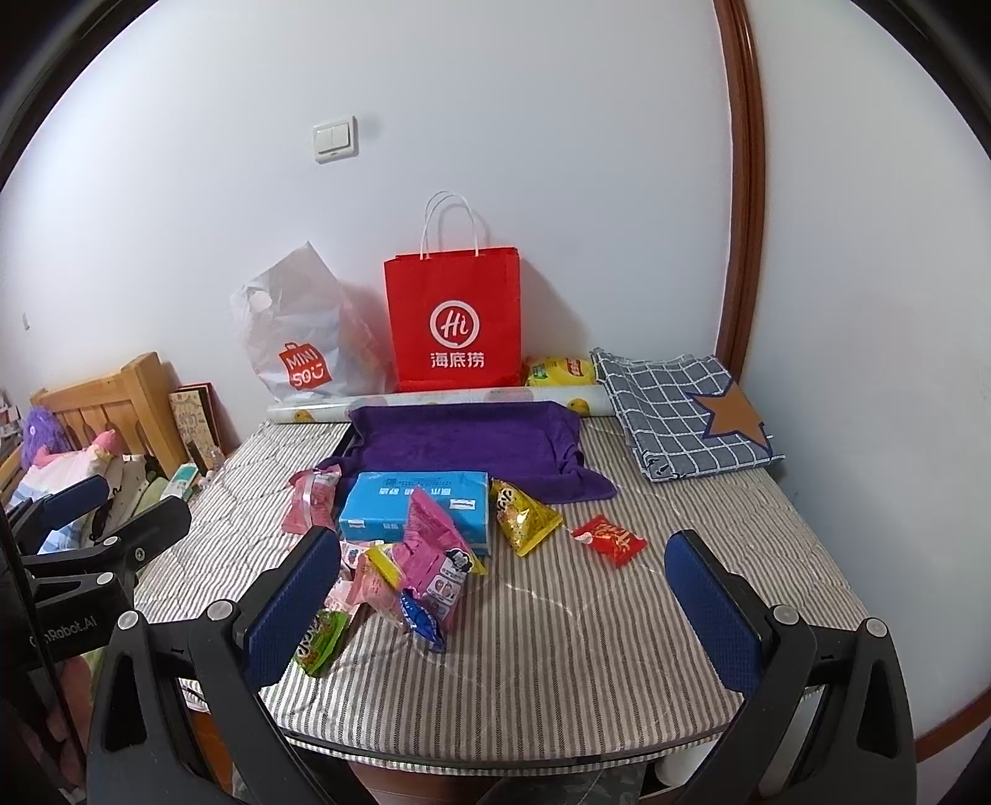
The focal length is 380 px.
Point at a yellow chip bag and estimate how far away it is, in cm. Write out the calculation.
Pixel: (524, 521)
Edges: (492, 480), (542, 539)
Size in the image = √((542 - 492)² + (539 - 480)²) = 77 px
True size ≈ 8.6 cm
Distance = focal length · true size / size in the image = 380 · 8.6 / 77 = 42.4 cm
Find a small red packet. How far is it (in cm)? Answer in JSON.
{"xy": [600, 535], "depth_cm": 38.1}
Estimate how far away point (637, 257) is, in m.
0.661
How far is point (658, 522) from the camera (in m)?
0.424
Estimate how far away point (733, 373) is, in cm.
73.1
